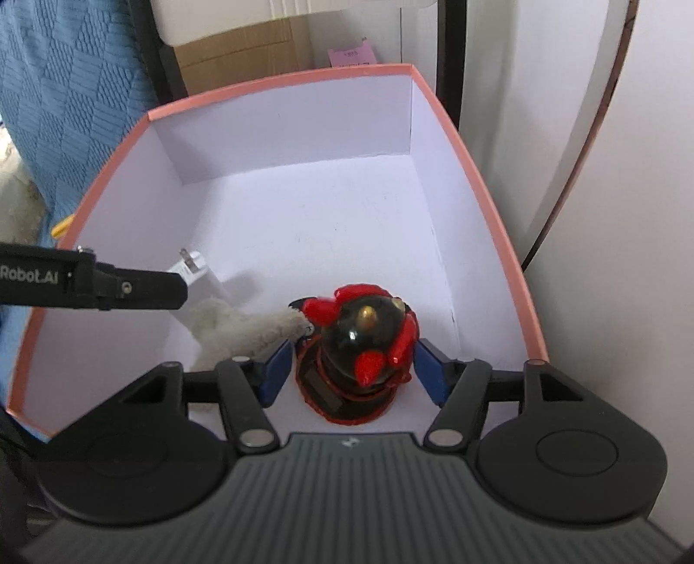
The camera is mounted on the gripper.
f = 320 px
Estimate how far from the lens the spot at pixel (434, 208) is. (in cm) Its depth is about 28.9 cm.
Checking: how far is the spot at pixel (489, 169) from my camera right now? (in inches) The depth is 16.1 in.
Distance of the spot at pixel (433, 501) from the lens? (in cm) Depth: 3.9 cm.
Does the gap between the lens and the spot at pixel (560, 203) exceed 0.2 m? yep
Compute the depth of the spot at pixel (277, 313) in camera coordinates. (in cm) 21.6 cm from the camera.
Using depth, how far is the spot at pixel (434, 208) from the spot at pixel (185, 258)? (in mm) Looks like 222 mm.
